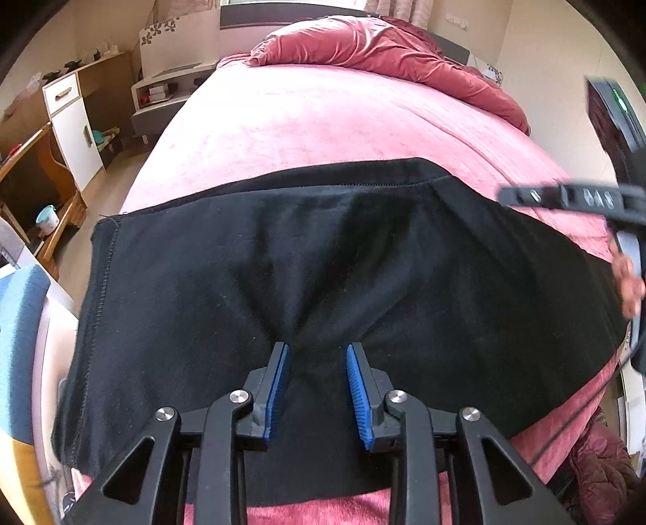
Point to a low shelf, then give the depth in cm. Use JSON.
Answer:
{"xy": [161, 97], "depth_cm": 102.9}

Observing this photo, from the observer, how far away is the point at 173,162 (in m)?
0.243

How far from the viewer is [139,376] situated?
0.092m

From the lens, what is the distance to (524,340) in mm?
129

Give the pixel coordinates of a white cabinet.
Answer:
(76, 125)

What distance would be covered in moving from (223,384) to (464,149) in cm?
46.9

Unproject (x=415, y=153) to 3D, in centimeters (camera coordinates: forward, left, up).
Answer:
(29.8, -12.3, 14.7)

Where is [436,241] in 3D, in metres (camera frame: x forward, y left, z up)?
(0.167, -0.081, 0.016)

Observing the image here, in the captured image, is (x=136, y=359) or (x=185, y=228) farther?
(x=185, y=228)

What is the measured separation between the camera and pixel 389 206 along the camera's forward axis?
0.175m

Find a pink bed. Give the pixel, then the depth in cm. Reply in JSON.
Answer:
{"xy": [323, 117], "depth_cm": 33.8}

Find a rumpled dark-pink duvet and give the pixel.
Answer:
(384, 52)

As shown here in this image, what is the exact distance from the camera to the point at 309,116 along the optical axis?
1.097 feet

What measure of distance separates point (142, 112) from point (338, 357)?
1.609 m

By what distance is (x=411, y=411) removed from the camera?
0.208 ft

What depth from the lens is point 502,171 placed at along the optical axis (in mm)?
333

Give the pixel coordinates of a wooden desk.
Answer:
(40, 190)

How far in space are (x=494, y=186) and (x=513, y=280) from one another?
0.208m

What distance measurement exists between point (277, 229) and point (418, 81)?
44.75 inches

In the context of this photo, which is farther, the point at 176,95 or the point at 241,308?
the point at 176,95

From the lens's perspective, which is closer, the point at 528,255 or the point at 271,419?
the point at 271,419

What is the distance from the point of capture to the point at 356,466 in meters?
0.086
